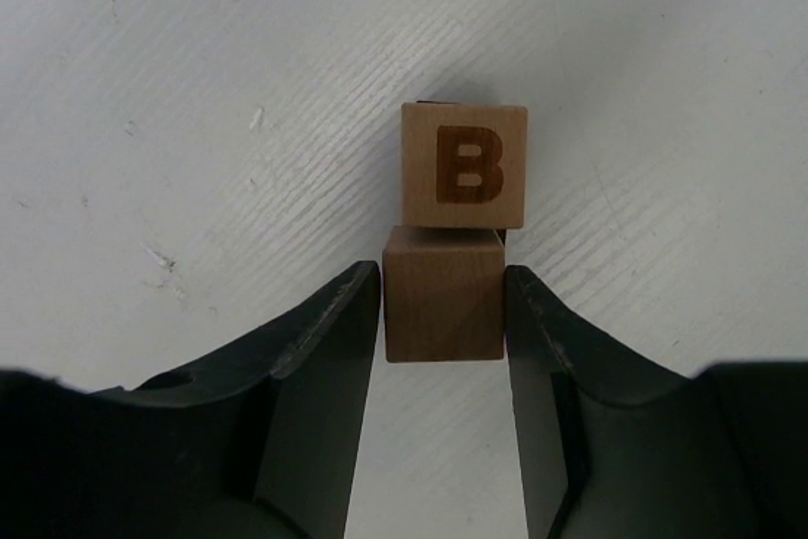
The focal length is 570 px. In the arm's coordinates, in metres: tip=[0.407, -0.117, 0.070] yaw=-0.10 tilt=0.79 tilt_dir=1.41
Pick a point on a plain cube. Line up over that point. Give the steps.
Plain cube: pixel (444, 315)
Going straight down, the gripper lands at: (441, 276)
Gap right in the picture ≈ 0.001 m
Gap up in the picture ≈ -0.008 m
Picture right, in the arm's axes = (cos(yaw), sin(yaw)) = (cos(-0.10), sin(-0.10)) = (0.995, -0.100)
Picture up, in the arm's axes = (-sin(yaw), cos(yaw)) = (0.100, 0.995)
Move = gap right * picture right + gap up * picture up = 0.001 * (0.995, -0.100) + (-0.008) * (0.100, 0.995) = (0.000, -0.008) m
Target = tip + move = (0.407, -0.117) + (0.000, -0.008) = (0.407, -0.125) m
Distance to move = sqrt(0.000^2 + (-0.008)^2) = 0.008 m
Already lined up (within 0.02 m)? 0.008 < 0.02, so yes
